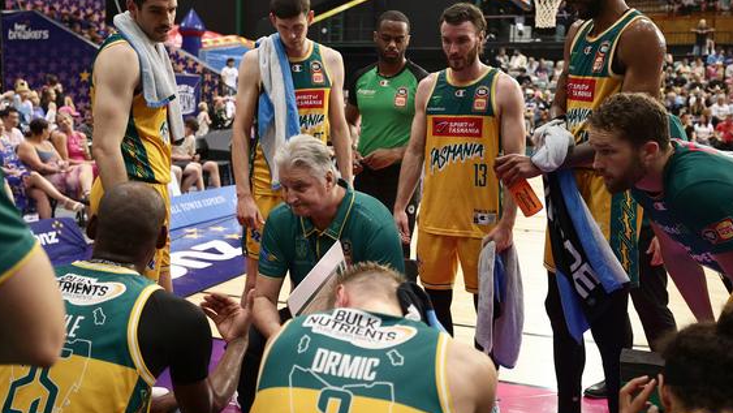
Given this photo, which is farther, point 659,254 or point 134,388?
point 659,254

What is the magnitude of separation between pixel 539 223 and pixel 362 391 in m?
9.02

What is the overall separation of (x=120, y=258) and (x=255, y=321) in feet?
2.30

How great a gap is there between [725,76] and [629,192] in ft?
63.3

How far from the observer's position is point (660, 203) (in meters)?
2.65

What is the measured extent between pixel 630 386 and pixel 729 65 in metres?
21.1

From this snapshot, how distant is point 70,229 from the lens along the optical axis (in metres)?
6.25

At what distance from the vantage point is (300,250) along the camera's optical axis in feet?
9.83

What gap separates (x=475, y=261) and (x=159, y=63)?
1.76 metres

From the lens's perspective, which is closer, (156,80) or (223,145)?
(156,80)

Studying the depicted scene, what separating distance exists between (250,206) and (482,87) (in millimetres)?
1272

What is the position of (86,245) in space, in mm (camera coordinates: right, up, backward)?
(-2259, -315, -6353)

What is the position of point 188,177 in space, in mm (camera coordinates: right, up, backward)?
(-2273, 365, -10026)

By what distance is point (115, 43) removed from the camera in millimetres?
3364

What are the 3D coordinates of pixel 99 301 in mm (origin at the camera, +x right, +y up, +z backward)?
(-705, -251, -2079)

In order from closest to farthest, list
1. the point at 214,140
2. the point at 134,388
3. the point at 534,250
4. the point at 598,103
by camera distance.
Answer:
1. the point at 134,388
2. the point at 598,103
3. the point at 534,250
4. the point at 214,140

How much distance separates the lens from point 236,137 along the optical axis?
4070mm

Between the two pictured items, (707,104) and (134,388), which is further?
(707,104)

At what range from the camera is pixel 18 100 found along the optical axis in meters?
11.5

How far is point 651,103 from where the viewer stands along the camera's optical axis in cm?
255

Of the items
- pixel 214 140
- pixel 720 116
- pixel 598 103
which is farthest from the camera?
pixel 720 116

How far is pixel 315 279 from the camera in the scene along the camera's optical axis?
265cm

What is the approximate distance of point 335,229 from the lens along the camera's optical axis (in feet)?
9.48
